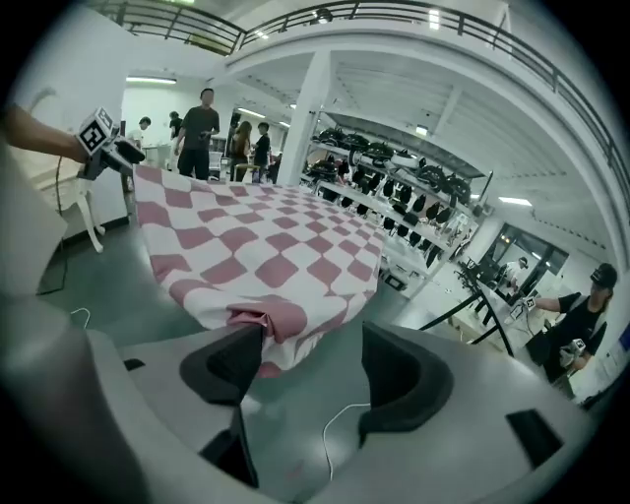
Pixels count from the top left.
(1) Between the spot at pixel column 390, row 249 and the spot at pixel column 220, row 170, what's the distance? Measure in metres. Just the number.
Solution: 5.0
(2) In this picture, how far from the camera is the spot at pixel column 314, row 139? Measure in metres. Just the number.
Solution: 1.5
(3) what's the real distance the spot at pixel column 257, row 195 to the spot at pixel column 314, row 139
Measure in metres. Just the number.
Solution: 1.4
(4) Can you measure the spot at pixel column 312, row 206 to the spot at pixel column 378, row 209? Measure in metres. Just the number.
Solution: 1.1
